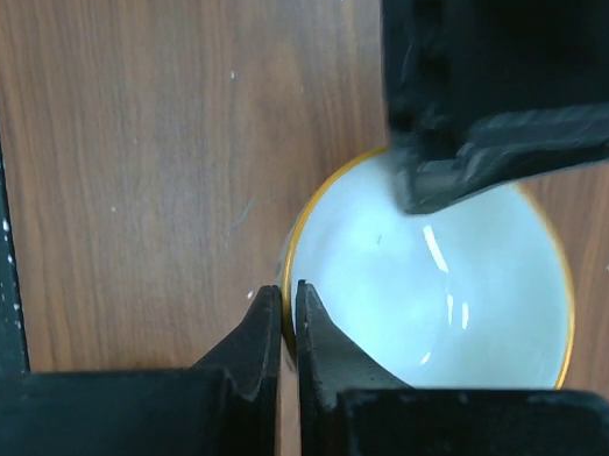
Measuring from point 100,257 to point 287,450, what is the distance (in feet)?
0.660

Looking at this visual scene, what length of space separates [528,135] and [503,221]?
0.281ft

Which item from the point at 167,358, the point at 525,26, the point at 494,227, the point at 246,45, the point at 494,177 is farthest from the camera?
the point at 167,358

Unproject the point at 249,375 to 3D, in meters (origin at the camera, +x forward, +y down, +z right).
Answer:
(0.076, 0.025, -0.009)

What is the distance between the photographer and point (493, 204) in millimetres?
176

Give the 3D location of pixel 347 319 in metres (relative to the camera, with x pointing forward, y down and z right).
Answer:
(0.177, 0.035, 0.017)

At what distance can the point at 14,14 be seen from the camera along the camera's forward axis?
0.946 feet

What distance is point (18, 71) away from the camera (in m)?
0.293

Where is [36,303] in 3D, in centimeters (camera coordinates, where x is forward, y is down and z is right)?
(31.6, 5.3, -18.9)

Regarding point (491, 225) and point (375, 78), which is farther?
point (375, 78)

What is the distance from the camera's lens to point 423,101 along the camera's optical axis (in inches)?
4.19

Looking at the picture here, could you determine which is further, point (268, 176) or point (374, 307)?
point (268, 176)

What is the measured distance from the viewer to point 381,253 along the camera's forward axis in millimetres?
188

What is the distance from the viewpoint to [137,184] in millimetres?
310

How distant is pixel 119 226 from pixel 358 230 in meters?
0.199

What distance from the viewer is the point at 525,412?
3.2 centimetres

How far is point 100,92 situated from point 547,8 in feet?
0.925

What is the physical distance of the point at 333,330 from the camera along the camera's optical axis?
0.101m

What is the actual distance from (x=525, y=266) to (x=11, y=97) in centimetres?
31.8

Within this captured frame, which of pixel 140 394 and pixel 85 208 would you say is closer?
pixel 140 394

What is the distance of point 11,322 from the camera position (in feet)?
1.030

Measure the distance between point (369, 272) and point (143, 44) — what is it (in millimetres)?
220

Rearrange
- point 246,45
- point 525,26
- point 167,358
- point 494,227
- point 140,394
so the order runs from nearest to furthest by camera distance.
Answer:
point 140,394
point 525,26
point 494,227
point 246,45
point 167,358
